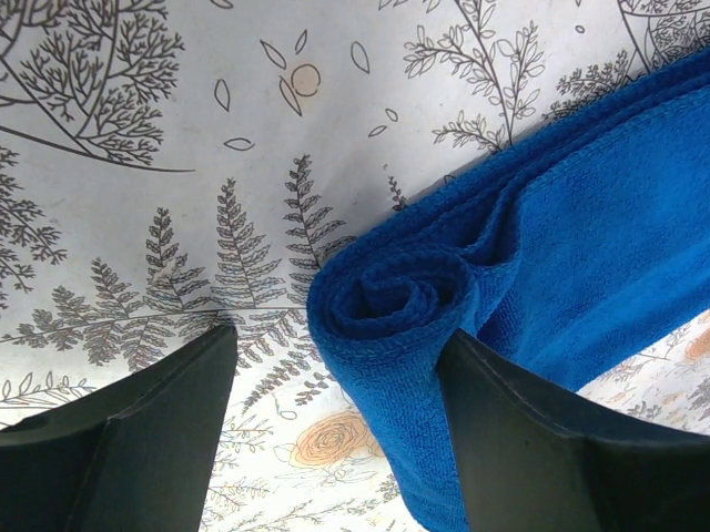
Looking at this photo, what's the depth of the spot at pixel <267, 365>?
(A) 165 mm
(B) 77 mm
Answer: A
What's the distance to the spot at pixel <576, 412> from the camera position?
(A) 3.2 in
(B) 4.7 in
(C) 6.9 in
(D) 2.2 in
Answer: A
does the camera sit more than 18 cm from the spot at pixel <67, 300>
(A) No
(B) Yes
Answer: A
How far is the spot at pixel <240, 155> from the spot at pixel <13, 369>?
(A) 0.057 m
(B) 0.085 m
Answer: B
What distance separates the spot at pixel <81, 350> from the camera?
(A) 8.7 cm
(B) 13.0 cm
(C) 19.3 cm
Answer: B
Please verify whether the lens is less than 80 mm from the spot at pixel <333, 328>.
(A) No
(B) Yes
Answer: A
